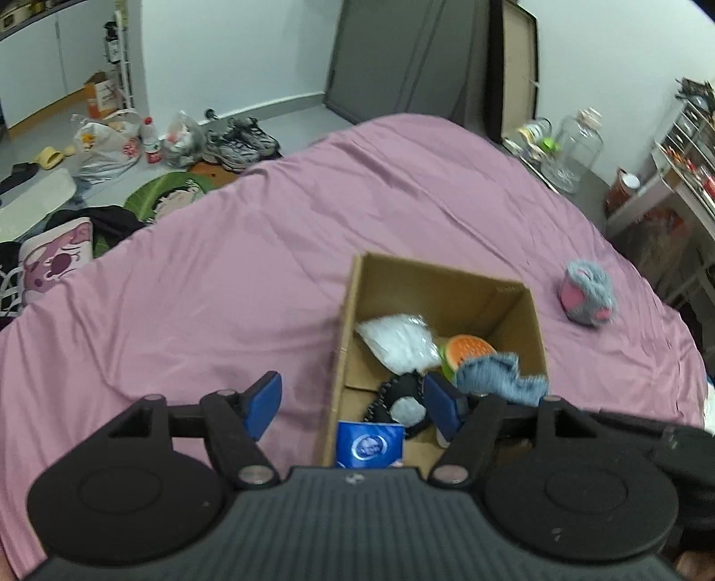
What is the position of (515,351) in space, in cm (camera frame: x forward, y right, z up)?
(26.4, 14.1, -4.6)

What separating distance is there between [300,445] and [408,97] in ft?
4.584

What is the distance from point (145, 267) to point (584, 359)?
0.542 metres

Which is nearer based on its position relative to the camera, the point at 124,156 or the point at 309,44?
the point at 124,156

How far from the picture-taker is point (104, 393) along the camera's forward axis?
242mm

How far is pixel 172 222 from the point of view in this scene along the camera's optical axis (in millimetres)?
360

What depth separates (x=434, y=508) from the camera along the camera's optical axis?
50 mm

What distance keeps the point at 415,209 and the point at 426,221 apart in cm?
2.5

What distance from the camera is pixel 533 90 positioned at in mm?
820

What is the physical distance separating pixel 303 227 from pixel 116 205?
87.7 cm

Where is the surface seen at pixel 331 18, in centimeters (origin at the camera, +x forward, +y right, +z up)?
(113.1, -10.5, 129.9)

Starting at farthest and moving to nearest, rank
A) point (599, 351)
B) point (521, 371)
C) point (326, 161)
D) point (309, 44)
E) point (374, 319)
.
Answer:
point (309, 44) > point (326, 161) > point (599, 351) > point (374, 319) > point (521, 371)

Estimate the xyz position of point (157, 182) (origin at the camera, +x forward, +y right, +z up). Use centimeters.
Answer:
(100.1, -71.3, 42.3)

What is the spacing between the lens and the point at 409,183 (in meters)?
0.465

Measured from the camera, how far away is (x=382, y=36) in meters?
1.102

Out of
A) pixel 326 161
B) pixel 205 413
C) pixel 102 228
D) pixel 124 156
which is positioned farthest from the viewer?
pixel 124 156

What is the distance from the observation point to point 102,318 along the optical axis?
0.274 meters

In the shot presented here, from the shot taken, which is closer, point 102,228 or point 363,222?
point 363,222

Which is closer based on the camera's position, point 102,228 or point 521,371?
point 521,371

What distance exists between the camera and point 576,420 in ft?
0.244

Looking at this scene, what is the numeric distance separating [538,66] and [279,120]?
1.139 m

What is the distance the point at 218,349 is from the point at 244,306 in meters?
0.054

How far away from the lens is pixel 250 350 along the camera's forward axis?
293 mm
